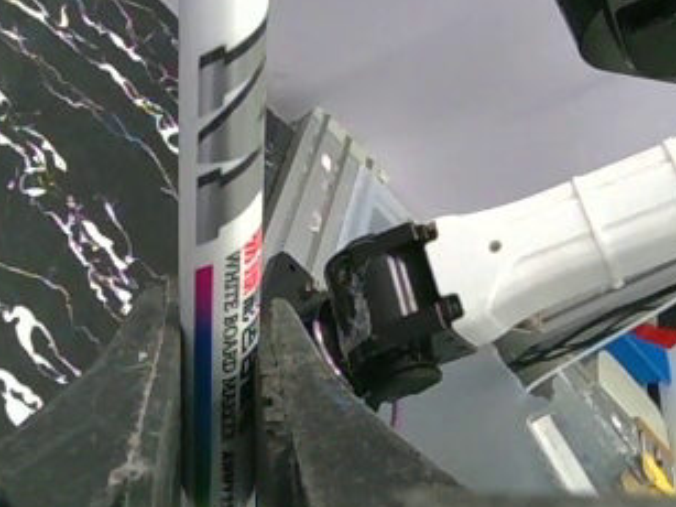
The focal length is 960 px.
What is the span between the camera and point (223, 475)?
0.396 ft

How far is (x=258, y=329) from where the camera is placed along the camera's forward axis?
121mm

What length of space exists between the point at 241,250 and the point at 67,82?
527mm

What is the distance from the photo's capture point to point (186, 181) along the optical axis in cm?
11.0

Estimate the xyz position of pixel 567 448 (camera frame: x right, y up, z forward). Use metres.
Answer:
(0.201, -0.172, 0.886)

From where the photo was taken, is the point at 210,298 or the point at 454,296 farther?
the point at 454,296

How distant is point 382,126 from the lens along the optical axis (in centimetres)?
82.8

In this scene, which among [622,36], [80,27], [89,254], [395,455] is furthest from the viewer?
[80,27]

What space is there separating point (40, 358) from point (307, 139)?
36.7 cm

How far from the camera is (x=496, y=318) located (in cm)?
53.0

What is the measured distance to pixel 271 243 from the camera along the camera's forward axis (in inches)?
27.26

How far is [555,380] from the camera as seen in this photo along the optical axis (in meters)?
0.94

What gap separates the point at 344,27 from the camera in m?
0.77

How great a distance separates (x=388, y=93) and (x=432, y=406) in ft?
0.85

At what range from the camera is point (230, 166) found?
10.7 cm

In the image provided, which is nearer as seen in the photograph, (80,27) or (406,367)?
(406,367)

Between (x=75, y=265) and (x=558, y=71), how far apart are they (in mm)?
425

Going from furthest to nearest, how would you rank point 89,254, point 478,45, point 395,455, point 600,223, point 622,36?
point 478,45 → point 89,254 → point 600,223 → point 622,36 → point 395,455

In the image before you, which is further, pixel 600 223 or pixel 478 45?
pixel 478 45

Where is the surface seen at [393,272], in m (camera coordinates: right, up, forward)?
(0.029, -0.010, 0.538)

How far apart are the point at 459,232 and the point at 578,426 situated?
0.46 meters

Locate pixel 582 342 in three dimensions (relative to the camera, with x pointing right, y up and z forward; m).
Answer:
(0.214, -0.078, 0.882)
